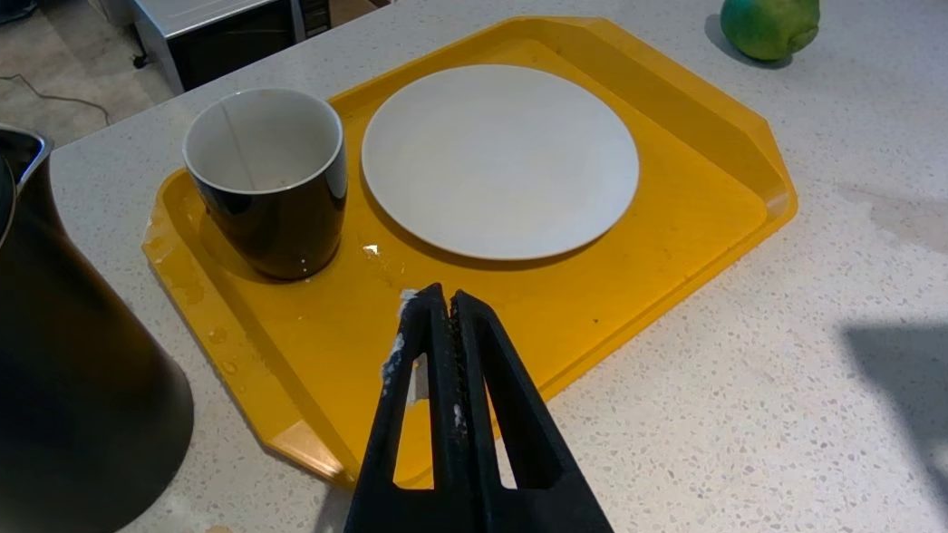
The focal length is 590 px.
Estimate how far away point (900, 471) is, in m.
0.33
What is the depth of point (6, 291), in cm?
19.9
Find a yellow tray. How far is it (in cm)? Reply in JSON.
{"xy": [297, 336], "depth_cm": 37.8}
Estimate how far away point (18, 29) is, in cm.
206.0
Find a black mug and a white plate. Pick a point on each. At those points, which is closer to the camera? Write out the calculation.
Black mug: at (266, 137), depth ≈ 37.3 cm
White plate: at (498, 155), depth ≈ 45.3 cm
Comparison: 37.3 < 45.3
Answer: black mug
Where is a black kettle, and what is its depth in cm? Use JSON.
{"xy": [4, 415], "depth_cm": 22.1}
